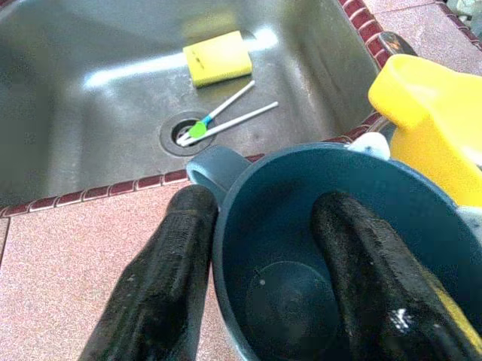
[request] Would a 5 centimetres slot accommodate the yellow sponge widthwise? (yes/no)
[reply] No.
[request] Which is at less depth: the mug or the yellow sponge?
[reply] The mug.
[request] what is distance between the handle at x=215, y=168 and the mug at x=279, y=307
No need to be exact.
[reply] 6 centimetres.
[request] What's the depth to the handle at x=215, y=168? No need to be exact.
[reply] 12 centimetres.
